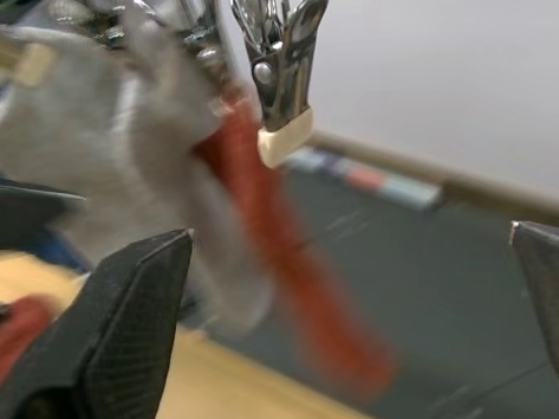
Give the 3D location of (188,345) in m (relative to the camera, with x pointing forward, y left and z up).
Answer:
(0.359, 0.068, -0.102)

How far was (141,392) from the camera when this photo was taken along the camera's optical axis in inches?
2.93

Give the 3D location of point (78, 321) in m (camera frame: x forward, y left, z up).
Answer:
(0.068, 0.028, -0.016)

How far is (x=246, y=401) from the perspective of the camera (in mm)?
325

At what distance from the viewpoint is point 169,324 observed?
0.289 feet

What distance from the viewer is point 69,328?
0.07 meters

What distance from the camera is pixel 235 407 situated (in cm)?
32.4

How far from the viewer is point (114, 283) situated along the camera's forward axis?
0.07 metres

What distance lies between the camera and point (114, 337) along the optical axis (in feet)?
0.22

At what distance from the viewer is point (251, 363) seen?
1.123 ft

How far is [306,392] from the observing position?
0.32 meters
